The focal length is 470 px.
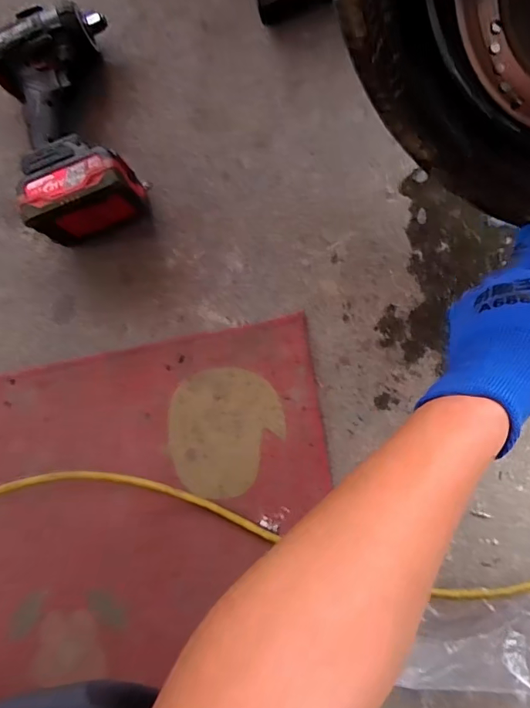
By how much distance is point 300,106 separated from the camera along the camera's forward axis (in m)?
0.532

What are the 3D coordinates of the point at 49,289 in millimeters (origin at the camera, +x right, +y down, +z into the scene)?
(-243, -72, 558)

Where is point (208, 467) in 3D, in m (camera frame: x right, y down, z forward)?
(-0.061, 0.126, 0.512)

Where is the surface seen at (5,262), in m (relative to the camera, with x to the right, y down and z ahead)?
(-0.292, -0.101, 0.561)

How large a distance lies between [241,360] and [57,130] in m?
0.309

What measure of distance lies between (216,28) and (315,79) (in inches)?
4.99

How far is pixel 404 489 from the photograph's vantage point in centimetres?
23.4

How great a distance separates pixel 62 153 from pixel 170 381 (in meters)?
0.249

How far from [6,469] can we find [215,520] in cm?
30.5

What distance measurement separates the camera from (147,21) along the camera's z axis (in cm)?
56.1

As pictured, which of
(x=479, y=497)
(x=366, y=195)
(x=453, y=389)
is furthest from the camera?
(x=366, y=195)

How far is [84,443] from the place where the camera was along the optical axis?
0.558m

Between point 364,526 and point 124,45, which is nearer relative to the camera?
point 364,526

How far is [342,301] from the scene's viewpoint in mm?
505

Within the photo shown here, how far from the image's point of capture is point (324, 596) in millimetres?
198

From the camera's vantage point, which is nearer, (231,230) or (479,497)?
(479,497)

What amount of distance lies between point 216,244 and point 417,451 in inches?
14.49

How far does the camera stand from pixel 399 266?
1.625 ft

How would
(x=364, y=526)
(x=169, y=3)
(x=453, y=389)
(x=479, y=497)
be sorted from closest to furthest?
(x=364, y=526), (x=453, y=389), (x=479, y=497), (x=169, y=3)

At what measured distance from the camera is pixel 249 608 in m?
0.194

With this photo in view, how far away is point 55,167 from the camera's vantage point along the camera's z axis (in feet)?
1.614

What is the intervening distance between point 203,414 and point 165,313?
0.407ft

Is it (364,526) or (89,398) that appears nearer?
(364,526)
